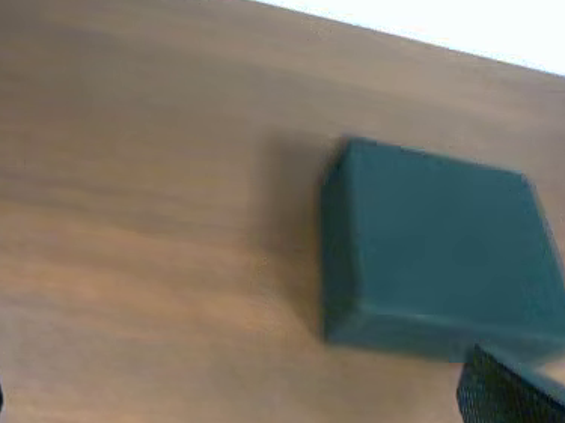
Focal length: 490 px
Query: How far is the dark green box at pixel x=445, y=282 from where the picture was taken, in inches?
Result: 15.7 inches
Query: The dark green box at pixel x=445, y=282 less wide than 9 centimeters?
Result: no
